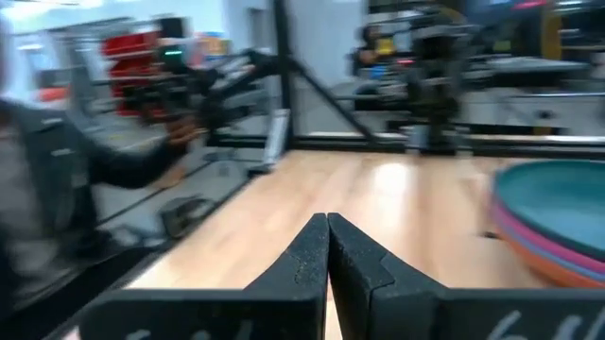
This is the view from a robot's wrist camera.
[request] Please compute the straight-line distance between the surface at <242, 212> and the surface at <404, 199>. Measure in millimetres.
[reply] about 268 mm
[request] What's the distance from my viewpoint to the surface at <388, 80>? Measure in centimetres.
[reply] about 56.2 cm
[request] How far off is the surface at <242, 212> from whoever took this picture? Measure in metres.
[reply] about 0.506 m
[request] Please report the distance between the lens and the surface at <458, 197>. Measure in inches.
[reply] about 19.6 in
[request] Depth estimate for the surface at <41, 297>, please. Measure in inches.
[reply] about 14.1 in
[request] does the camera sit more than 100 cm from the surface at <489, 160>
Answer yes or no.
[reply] no
